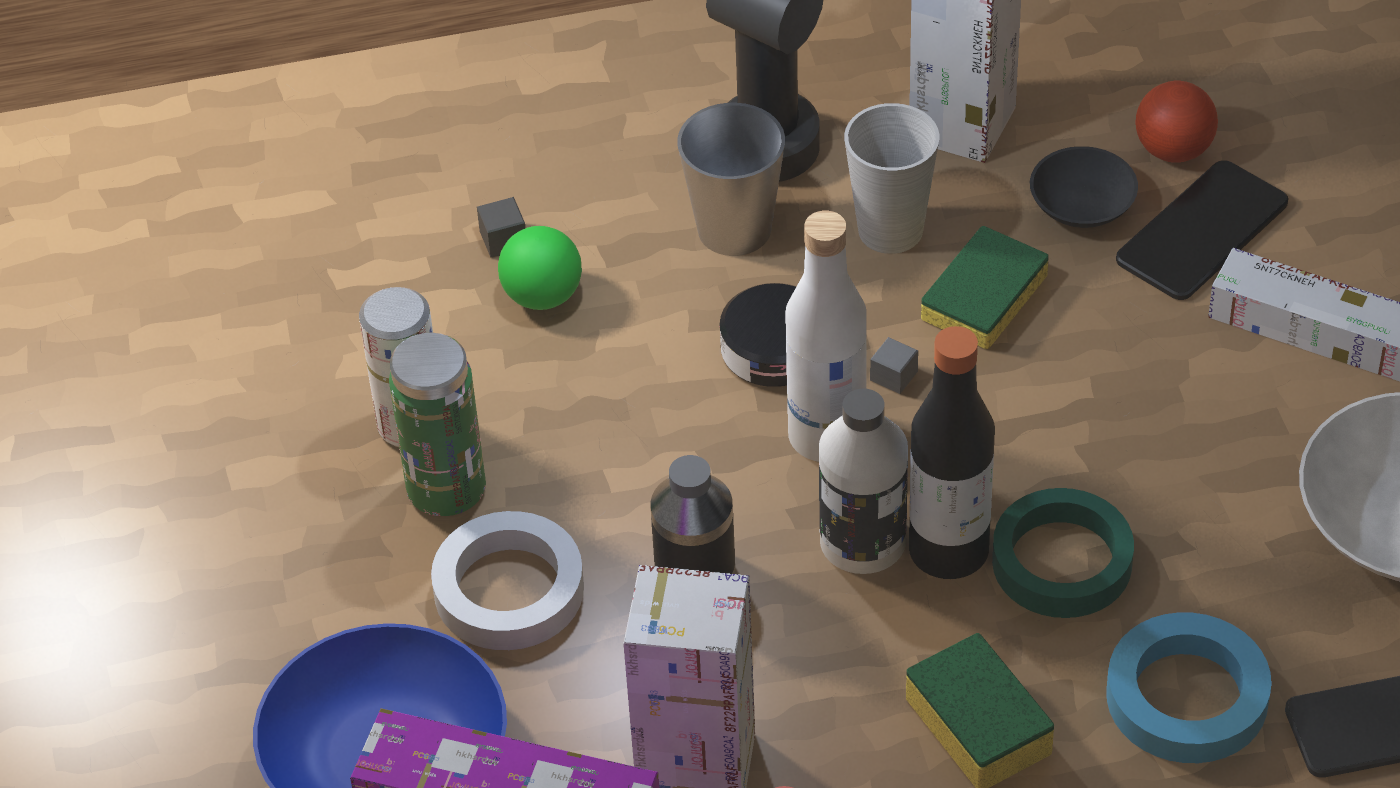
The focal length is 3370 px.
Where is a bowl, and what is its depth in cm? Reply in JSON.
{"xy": [349, 694], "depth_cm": 244.6}
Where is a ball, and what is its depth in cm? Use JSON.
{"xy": [539, 267], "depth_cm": 264.5}
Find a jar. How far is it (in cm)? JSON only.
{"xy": [437, 424], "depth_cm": 247.1}
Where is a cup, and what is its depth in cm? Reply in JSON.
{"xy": [732, 174], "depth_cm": 274.1}
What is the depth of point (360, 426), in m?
2.621
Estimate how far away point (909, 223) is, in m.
2.694
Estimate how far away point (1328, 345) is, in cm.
262.2
